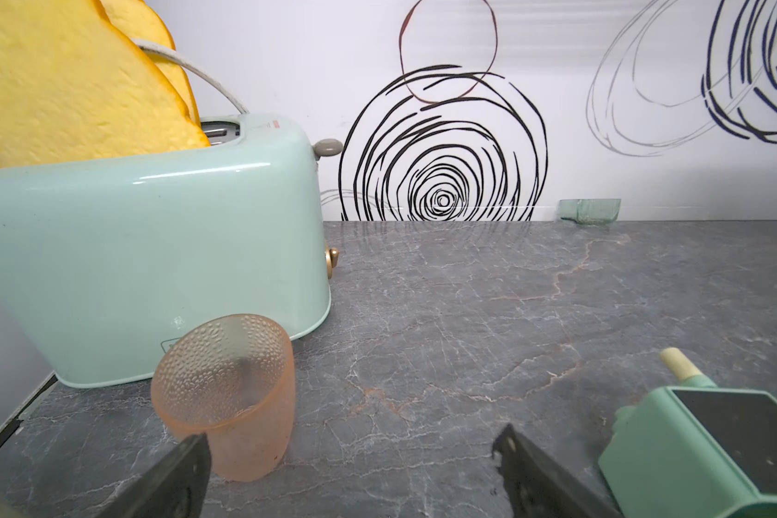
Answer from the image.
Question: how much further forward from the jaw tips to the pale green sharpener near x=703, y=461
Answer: 22 mm

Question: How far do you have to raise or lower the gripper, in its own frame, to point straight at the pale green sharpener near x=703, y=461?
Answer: down: 41 mm

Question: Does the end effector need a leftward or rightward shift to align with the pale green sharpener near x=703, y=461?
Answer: right

